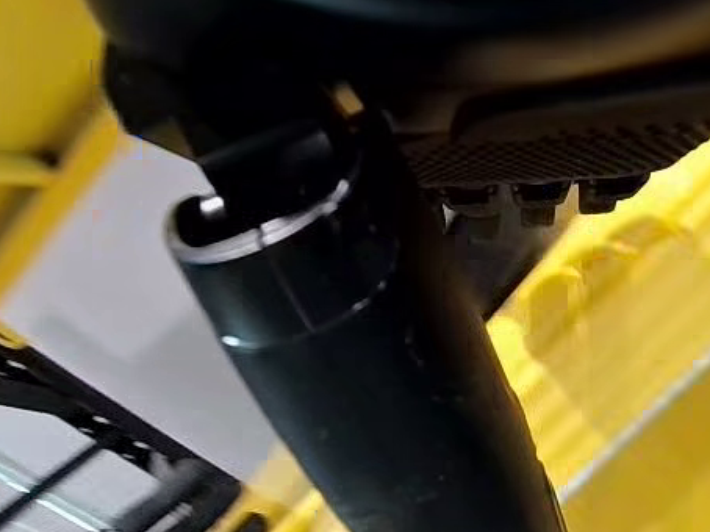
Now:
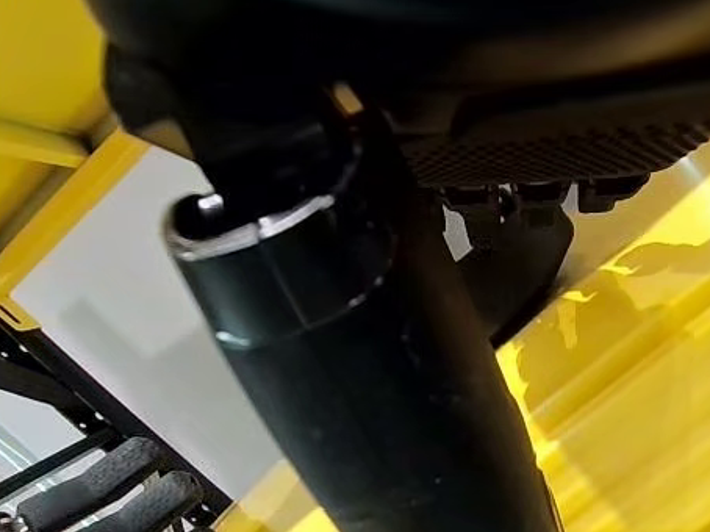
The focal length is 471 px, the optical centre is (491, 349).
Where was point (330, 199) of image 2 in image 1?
on the gripper
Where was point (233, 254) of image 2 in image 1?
on the gripper
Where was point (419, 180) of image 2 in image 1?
on the gripper
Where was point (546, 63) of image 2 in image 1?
on the gripper
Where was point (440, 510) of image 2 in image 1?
on the gripper
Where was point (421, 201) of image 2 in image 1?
on the gripper
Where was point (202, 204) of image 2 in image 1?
on the gripper
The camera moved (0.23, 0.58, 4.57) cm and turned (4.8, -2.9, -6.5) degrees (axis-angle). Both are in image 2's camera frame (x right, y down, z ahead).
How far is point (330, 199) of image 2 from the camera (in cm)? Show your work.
Same point in image 1: it moves with the camera, so can't triangulate
Estimated depth ≈ 5.3 cm
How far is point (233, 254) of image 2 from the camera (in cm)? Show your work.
Same point in image 1: it moves with the camera, so can't triangulate
Estimated depth ≈ 5.2 cm
